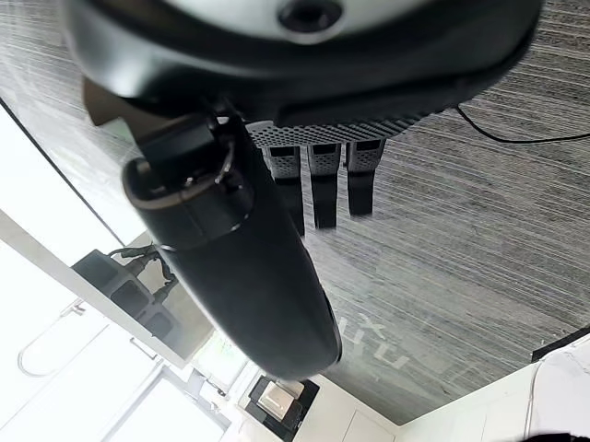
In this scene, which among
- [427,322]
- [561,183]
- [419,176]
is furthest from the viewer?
[427,322]

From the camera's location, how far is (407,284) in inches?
48.91

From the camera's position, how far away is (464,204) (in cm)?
81.2

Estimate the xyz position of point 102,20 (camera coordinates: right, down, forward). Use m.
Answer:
(-0.030, -0.033, 0.043)

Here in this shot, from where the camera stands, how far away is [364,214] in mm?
173

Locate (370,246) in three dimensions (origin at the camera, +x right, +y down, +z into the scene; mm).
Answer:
(329, 72, 1199)

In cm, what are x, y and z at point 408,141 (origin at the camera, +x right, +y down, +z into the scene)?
(32.2, -24.7, 77.9)

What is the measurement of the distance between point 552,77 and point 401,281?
34.96 inches

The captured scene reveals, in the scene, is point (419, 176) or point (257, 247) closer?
point (257, 247)

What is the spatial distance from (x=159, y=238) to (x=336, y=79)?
5.1 cm

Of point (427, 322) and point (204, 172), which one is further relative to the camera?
point (427, 322)

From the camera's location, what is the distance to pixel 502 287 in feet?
3.066

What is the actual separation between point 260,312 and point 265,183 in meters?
0.037

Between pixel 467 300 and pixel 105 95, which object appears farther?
pixel 467 300

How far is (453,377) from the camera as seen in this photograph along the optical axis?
62.02 inches

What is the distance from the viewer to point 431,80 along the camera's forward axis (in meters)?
0.052

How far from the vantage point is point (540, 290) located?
85.6 cm

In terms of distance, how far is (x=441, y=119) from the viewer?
698mm

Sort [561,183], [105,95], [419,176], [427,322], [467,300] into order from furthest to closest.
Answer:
[427,322] > [467,300] > [419,176] > [561,183] > [105,95]

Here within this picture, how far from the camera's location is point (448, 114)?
68.3 centimetres

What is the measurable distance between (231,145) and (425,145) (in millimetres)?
821

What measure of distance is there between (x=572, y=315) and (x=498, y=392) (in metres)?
0.664

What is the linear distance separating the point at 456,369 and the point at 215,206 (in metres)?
1.857
